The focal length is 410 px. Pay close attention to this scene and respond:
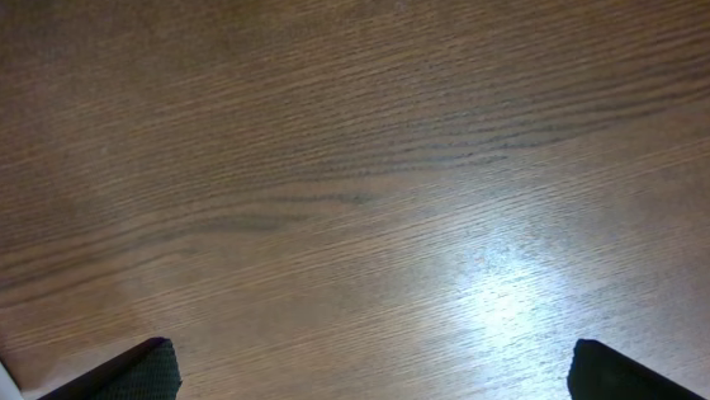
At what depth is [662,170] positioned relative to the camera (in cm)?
23.1

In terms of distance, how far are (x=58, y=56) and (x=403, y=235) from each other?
18.8 centimetres

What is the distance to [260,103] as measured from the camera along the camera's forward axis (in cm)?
20.5

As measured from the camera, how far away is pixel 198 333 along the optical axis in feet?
0.787

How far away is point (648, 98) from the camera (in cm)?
21.7

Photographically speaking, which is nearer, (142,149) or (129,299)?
(142,149)

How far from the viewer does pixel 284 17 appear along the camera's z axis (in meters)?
0.194

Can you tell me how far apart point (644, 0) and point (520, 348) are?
20.9 cm

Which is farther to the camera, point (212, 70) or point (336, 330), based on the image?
point (336, 330)

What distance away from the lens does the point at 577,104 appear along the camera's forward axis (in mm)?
216

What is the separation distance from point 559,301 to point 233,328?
200 mm

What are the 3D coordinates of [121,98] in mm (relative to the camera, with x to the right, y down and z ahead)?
(-111, -48, 199)

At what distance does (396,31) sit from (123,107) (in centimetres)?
13.6

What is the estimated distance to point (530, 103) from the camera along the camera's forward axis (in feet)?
0.701

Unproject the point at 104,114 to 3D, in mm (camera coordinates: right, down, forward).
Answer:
(-120, -41, 201)

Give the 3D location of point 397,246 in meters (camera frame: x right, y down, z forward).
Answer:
(0.024, 0.027, 0.233)

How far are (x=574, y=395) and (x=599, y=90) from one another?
0.180 m

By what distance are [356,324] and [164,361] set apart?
0.545 ft

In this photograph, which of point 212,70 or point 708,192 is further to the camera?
point 708,192

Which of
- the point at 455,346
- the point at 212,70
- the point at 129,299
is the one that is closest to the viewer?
the point at 212,70

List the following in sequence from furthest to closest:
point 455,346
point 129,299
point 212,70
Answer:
point 455,346
point 129,299
point 212,70

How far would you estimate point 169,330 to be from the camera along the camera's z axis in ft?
0.780

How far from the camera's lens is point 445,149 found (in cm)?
21.8
